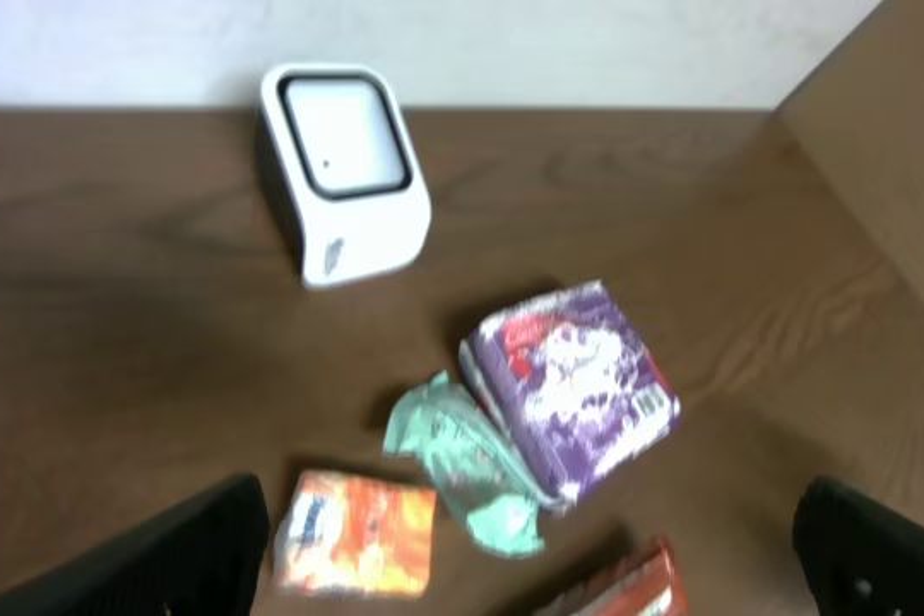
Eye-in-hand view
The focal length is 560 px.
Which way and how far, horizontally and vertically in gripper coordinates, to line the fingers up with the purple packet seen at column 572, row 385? right by 2.8 cm and down by 12.3 cm
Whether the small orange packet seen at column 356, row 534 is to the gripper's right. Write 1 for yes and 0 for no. 0
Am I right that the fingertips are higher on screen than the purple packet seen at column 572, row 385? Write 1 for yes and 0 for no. 0
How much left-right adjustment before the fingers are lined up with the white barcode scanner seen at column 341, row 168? left by 11.6 cm
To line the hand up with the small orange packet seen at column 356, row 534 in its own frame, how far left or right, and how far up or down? left by 8.5 cm and down by 15.1 cm
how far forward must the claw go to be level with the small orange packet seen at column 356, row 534 12.7 cm
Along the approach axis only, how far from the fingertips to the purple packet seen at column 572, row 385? 21.9 cm
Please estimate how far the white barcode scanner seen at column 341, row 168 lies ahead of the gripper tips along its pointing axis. 27.6 cm
